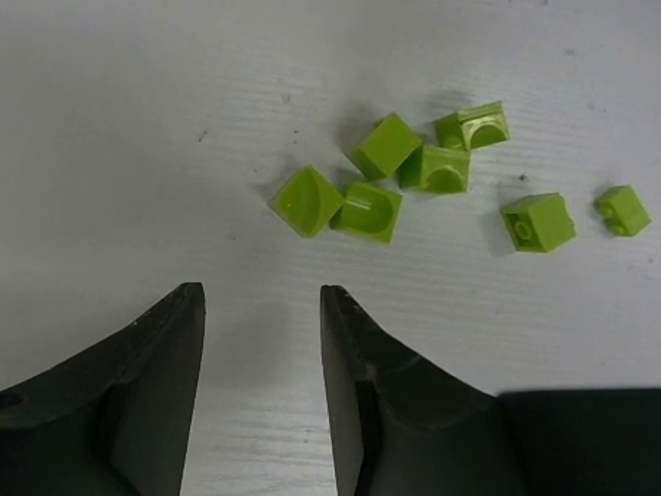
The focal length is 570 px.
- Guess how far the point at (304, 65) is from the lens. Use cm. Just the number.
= 18.0
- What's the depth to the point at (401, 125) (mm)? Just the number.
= 174
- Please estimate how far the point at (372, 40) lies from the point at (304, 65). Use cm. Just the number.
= 2.4
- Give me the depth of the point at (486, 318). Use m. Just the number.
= 0.200
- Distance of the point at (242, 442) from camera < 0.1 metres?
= no
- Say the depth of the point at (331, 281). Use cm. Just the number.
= 18.5
